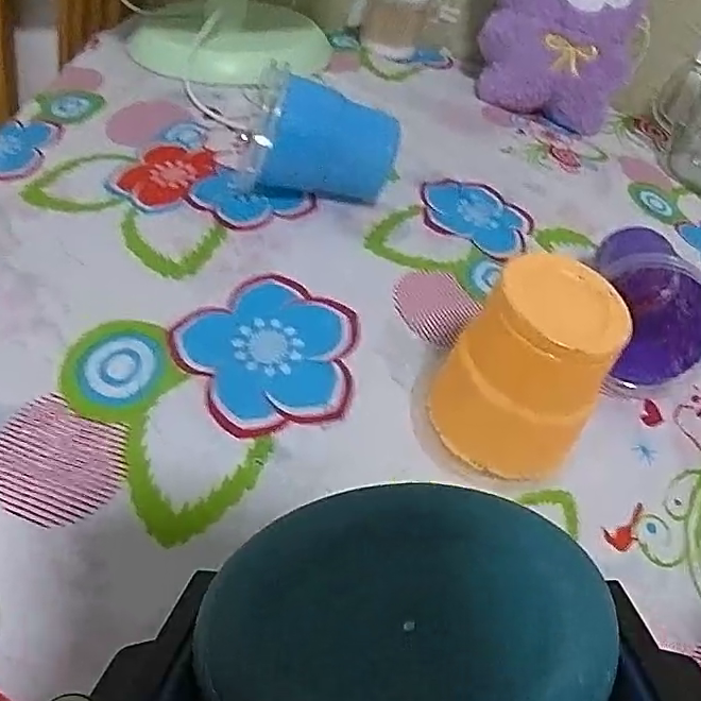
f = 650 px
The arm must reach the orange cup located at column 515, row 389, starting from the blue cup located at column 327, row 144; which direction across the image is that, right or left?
Right
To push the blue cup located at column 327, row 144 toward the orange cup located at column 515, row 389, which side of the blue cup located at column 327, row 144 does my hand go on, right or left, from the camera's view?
Left
